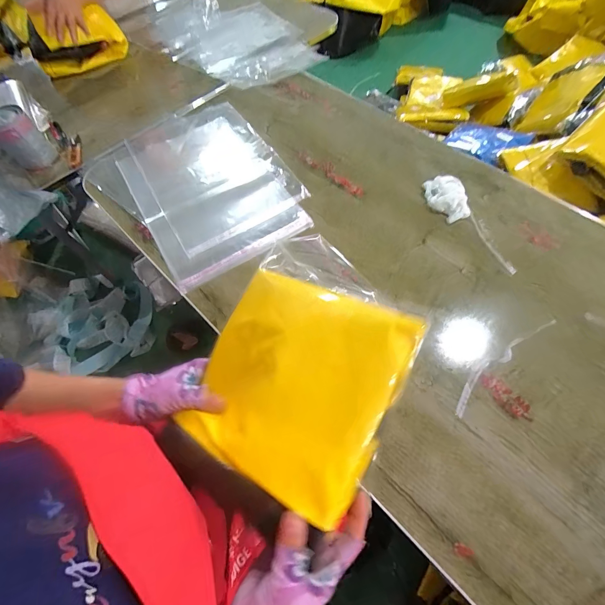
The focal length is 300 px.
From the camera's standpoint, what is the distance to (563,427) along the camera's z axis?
0.385 metres

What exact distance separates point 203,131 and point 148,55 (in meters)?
0.378

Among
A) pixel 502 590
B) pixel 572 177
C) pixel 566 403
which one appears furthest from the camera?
pixel 572 177

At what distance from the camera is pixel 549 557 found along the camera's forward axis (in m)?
0.331

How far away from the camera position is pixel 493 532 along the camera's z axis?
341 millimetres

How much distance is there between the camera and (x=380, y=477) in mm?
373

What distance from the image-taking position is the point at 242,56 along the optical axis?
81.6 cm

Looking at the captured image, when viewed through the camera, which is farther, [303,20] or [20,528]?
[303,20]

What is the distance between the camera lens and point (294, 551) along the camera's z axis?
25.1cm

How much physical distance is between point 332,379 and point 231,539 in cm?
27.5

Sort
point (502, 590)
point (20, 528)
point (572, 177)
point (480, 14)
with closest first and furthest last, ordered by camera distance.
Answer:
point (20, 528)
point (502, 590)
point (572, 177)
point (480, 14)

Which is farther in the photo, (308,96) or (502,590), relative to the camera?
(308,96)

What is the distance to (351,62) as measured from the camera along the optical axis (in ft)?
5.152

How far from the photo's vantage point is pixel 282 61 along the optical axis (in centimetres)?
80.1

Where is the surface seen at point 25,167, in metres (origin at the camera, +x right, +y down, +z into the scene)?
(-0.600, -0.293, 0.657)

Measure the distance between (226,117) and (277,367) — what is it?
2.249 feet

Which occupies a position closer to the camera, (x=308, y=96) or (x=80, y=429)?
(x=80, y=429)

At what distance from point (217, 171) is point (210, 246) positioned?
0.187m

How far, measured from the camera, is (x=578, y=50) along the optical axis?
1.398m

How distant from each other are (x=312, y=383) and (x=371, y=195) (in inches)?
17.35

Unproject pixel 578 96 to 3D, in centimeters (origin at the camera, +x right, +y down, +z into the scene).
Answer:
(78.6, -58.5, 86.3)

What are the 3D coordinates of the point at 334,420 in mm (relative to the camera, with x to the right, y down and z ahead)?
(28, 104, 268)

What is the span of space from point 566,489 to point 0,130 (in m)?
1.084
